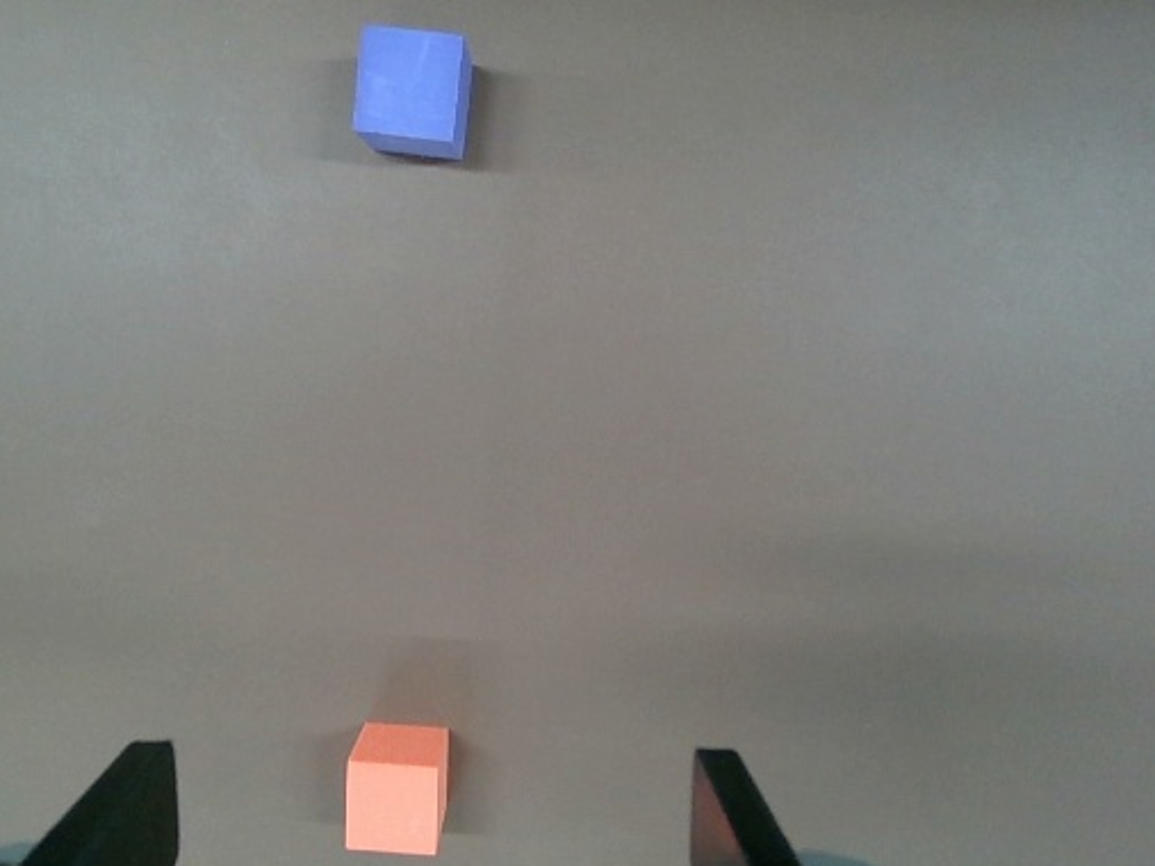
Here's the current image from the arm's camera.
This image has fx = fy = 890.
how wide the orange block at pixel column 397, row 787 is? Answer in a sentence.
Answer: The width of the orange block at pixel column 397, row 787 is 67 mm.
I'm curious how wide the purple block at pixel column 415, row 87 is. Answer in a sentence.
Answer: The true width of the purple block at pixel column 415, row 87 is 70 mm.
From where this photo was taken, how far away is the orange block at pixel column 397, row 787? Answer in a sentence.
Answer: The range from the camera to the orange block at pixel column 397, row 787 is 573 mm.
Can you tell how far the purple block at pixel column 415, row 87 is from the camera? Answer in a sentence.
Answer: The purple block at pixel column 415, row 87 has a depth from the camera of 508 mm.
